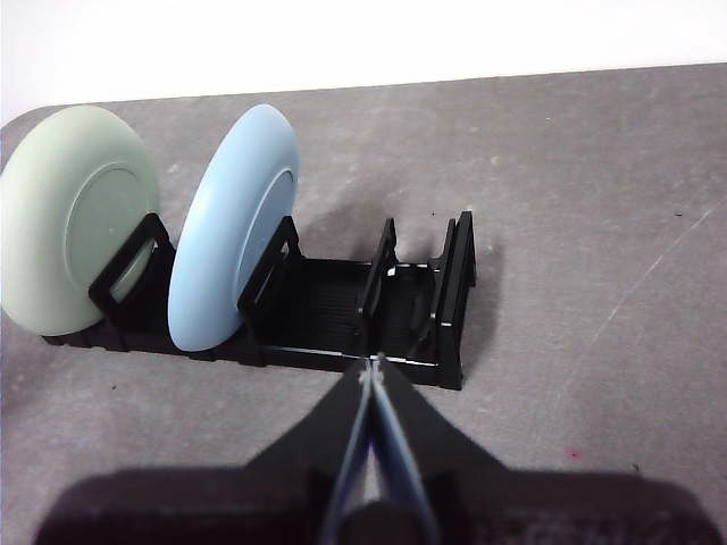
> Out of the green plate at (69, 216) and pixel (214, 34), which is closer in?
The green plate at (69, 216)
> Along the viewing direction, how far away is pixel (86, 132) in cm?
39.6 cm
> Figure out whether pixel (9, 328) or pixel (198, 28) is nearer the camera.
Pixel (9, 328)
